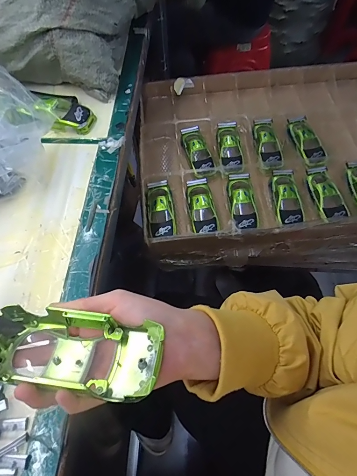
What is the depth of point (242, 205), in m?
0.591
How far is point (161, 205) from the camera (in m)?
0.589
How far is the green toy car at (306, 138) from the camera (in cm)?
67.6
